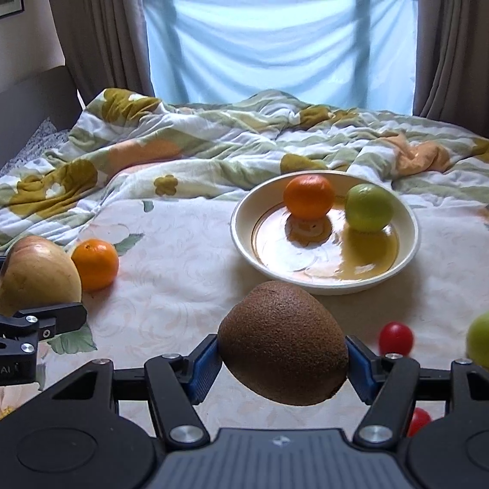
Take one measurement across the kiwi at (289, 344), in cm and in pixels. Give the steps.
Real size ≈ 4.1 cm
Edges: (247, 387), (325, 309)
Apparent size = sqrt((325 - 247)^2 + (387 - 309)^2) = 110 px
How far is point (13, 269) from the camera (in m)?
0.134
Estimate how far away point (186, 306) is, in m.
0.289
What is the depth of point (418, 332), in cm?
25.5
